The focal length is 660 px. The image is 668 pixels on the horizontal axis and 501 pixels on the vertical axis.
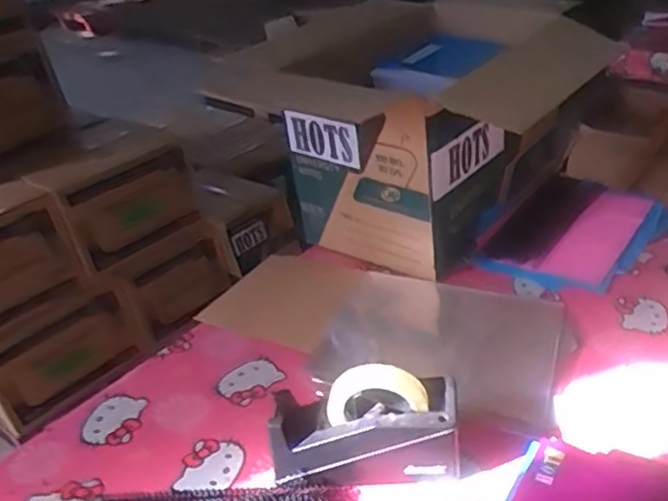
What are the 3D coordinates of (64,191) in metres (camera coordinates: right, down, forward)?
(-0.745, -0.162, 2.066)

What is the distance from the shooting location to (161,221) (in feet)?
7.369

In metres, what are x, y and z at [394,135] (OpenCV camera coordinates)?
(0.089, -0.160, 0.942)

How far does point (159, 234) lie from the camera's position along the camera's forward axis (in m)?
2.229

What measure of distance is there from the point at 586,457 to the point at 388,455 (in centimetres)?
20.7

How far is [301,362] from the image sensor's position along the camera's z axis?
901 millimetres

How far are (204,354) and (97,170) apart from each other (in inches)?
51.70

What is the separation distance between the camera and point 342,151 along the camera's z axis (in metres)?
1.047

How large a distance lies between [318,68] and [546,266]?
0.672m

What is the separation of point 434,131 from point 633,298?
38.6cm

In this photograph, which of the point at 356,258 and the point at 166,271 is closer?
the point at 356,258

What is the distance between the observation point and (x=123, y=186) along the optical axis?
2.170m

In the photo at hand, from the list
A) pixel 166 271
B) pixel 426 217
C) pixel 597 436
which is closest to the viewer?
pixel 597 436

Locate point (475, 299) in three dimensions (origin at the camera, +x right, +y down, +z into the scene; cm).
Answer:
(22.4, 7.7, 101.7)

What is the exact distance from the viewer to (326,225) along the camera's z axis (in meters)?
1.132

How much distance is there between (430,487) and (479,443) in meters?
0.097

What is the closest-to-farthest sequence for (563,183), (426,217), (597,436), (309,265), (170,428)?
(597,436) < (170,428) < (426,217) < (309,265) < (563,183)

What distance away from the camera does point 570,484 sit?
1.966 feet

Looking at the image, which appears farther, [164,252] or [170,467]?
[164,252]

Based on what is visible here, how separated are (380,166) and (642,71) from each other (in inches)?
56.23

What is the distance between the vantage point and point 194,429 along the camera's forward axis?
851mm

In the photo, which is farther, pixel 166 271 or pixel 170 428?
pixel 166 271

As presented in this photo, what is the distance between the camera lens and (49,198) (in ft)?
6.500
